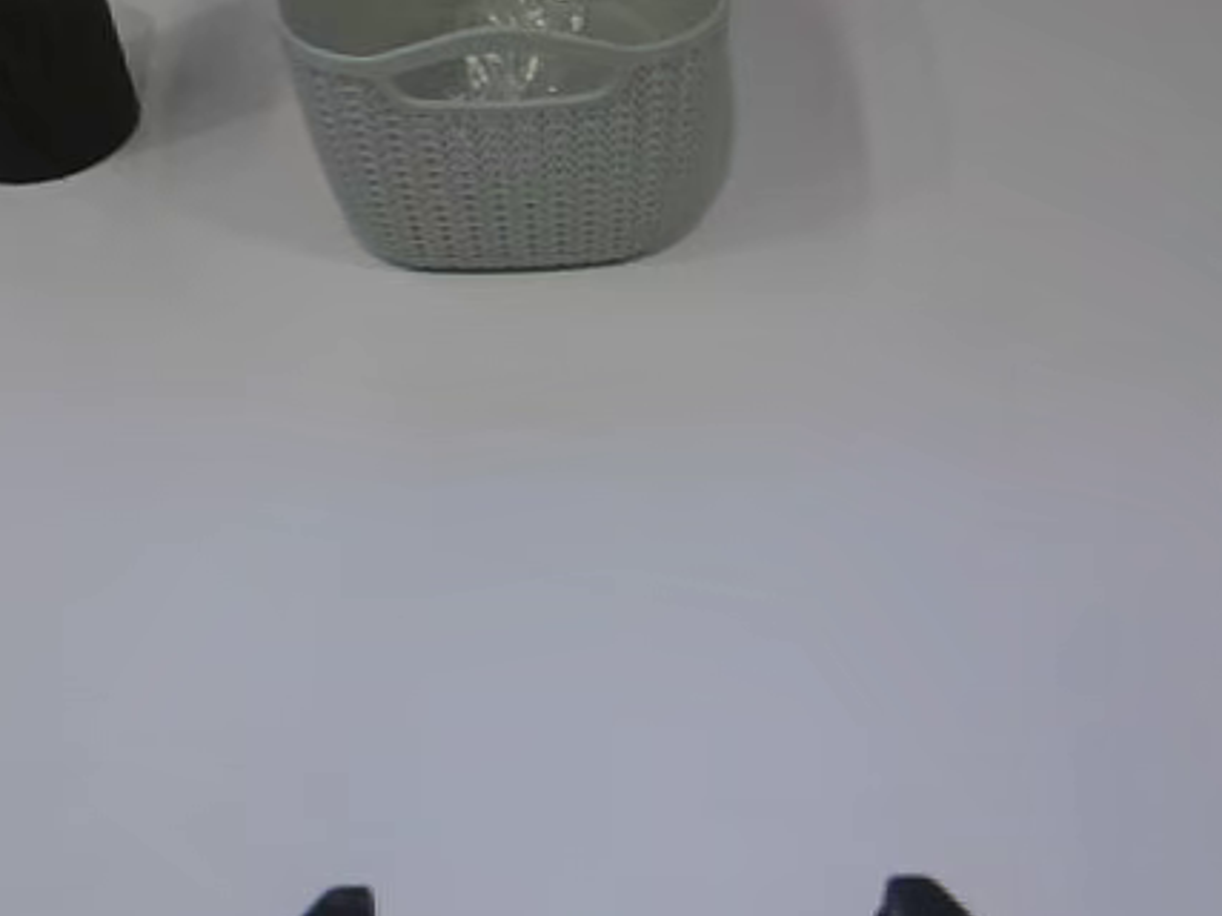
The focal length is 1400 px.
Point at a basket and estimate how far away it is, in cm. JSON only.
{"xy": [596, 173], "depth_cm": 47.4}
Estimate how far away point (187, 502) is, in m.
0.448
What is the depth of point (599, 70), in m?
0.442
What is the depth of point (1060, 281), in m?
0.504
